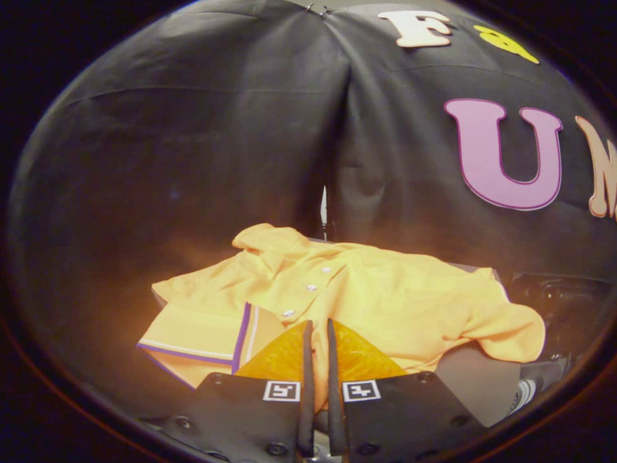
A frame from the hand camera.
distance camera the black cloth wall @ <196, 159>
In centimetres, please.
30.1 centimetres

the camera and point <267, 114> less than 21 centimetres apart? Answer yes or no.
no

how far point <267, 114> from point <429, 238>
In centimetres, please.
49.9 centimetres

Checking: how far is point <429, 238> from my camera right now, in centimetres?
48.2 centimetres

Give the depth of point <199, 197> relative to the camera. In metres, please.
0.323 metres

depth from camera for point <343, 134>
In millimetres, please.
490 millimetres

